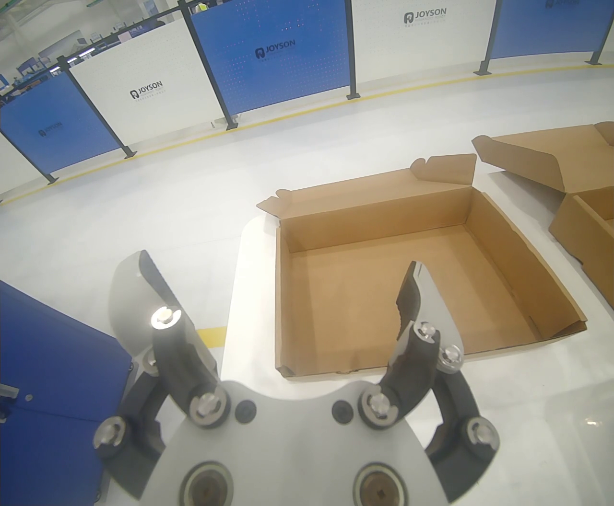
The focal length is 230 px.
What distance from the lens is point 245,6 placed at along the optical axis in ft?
6.36

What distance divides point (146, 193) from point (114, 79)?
4.633ft

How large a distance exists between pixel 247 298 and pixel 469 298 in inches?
12.64

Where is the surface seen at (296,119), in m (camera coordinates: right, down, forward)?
(-0.009, -1.501, 2.545)

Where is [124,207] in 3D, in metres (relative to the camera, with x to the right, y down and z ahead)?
(-1.649, -0.433, 2.125)

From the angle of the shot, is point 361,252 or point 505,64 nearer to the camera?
point 361,252

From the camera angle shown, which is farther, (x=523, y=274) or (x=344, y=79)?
(x=344, y=79)

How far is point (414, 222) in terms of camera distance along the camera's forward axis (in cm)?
37.9

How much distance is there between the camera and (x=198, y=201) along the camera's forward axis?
192.1cm

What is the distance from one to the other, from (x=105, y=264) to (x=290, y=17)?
2.70 meters

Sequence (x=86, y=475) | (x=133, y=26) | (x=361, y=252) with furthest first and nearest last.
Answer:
(x=133, y=26) → (x=86, y=475) → (x=361, y=252)

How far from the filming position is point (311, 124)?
2392 millimetres

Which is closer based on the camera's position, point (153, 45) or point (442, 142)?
point (442, 142)

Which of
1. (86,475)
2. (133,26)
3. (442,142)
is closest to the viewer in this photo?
(86,475)

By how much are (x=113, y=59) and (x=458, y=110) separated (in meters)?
3.46

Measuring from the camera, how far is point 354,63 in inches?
93.23

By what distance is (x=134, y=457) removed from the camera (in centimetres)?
5.7

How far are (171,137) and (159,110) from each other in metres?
0.37

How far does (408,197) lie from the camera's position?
35.6cm

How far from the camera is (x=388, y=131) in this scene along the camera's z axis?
1.99 meters

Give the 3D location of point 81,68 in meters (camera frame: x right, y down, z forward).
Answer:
(-2.312, -1.975, 2.192)

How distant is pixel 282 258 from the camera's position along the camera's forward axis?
0.34 m

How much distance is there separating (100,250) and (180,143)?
174.8cm
